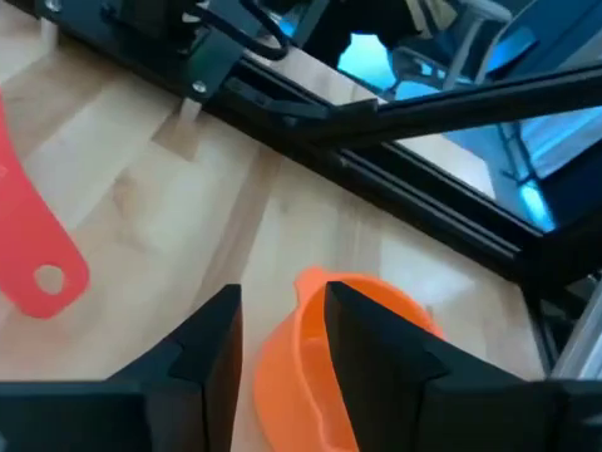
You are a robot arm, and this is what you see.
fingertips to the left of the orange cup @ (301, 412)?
Yes

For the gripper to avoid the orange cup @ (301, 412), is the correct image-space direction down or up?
Up

